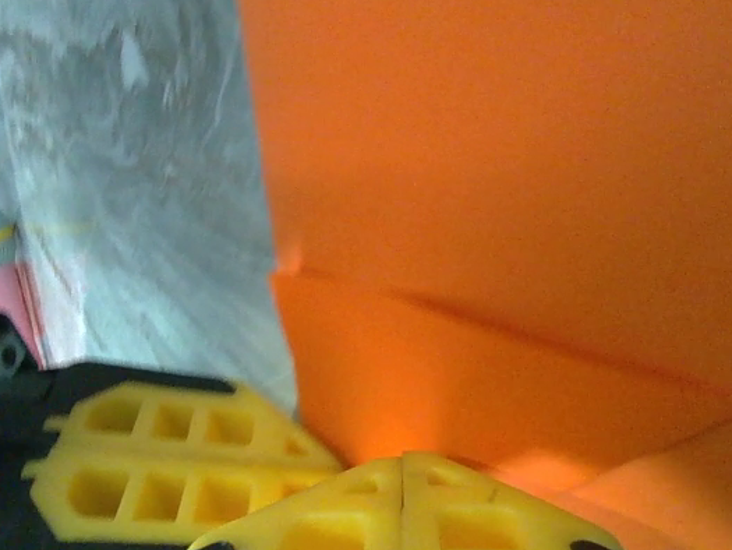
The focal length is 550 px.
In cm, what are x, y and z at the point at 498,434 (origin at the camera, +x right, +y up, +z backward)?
(2.2, -2.7, -9.0)

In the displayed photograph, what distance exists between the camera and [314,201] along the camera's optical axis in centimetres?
11.6

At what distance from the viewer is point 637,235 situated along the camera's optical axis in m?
0.065

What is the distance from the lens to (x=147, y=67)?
0.166m

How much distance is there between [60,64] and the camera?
23.3 cm

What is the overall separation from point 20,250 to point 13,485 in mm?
359

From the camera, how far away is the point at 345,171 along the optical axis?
0.106 m

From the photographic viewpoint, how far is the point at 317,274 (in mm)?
121

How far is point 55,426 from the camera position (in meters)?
0.116

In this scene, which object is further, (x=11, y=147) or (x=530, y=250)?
(x=11, y=147)

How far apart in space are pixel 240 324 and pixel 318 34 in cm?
8.5

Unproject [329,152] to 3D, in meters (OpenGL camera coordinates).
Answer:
(-0.007, 0.024, -0.108)

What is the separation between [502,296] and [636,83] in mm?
35

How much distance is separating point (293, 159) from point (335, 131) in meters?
0.016

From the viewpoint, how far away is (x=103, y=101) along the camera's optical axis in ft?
0.663

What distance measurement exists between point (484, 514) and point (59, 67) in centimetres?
24.8

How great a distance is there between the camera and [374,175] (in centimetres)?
10.0

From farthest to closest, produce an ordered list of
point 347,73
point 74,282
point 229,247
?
point 74,282 → point 229,247 → point 347,73

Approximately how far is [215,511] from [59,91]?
0.685ft

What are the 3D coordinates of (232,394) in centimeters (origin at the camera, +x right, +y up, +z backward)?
(-3.3, -2.9, -13.5)

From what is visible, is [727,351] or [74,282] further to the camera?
[74,282]

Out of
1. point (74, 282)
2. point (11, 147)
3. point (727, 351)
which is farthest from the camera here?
point (11, 147)

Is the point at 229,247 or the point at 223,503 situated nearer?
the point at 223,503
